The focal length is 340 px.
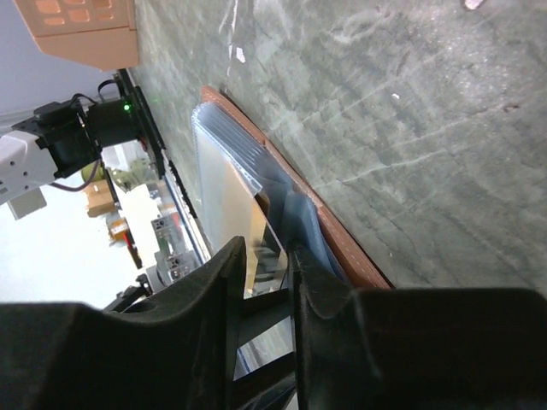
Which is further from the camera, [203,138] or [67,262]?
[67,262]

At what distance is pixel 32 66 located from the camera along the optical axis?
65.4cm

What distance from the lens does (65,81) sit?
711 mm

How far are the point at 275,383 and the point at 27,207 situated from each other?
3.786 ft

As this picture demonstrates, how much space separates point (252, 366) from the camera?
0.385 m

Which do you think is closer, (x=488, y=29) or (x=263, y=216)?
(x=488, y=29)

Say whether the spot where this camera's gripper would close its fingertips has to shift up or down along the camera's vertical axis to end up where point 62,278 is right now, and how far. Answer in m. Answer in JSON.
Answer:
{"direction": "down", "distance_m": 0.583}

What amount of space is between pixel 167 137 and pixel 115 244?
9.168 ft

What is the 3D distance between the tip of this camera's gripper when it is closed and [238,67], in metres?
0.079

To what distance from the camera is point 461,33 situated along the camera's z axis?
2.40 inches

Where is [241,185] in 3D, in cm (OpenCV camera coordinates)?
(-1.7, -0.7, 14.8)

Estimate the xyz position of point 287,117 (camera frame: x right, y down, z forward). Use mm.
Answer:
(3, -32, 127)

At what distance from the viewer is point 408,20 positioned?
70mm

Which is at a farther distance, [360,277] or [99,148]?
[99,148]

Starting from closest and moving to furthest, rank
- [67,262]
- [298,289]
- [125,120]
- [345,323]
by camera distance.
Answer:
[345,323], [298,289], [125,120], [67,262]

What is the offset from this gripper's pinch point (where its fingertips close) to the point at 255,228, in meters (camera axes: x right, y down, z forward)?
(-0.008, -0.005, 0.002)

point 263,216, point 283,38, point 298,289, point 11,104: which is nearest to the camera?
point 298,289

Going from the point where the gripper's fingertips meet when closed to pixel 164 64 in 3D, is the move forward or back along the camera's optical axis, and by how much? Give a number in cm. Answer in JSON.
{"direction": "forward", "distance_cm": 12.9}

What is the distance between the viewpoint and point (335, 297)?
0.079 m

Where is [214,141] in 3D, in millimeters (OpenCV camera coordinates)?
(-30, -28, 154)

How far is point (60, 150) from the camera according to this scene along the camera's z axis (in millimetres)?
435

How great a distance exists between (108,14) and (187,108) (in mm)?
144

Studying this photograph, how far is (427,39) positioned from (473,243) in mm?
45

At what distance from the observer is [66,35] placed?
12.09 inches

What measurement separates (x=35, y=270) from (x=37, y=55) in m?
2.543

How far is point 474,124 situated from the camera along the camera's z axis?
0.065m

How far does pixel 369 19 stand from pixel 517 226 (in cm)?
5.6
